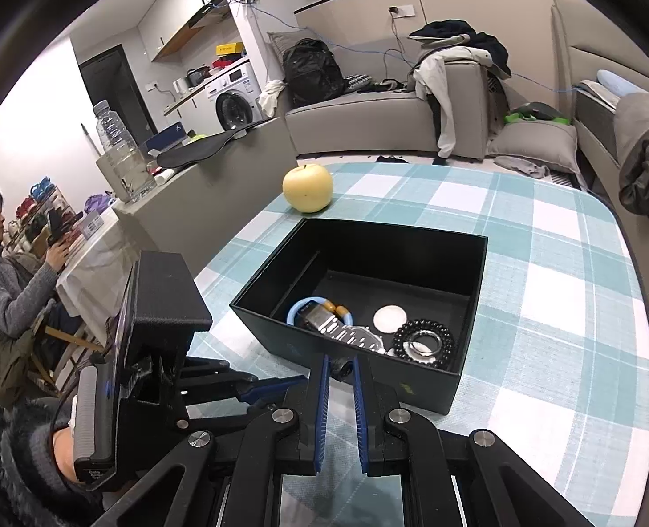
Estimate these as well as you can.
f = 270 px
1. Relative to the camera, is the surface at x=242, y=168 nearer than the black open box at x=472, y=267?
No.
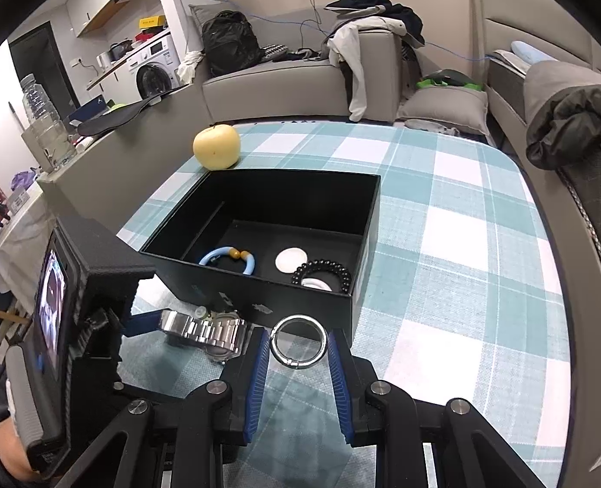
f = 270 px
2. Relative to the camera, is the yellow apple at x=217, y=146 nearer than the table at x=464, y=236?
No.
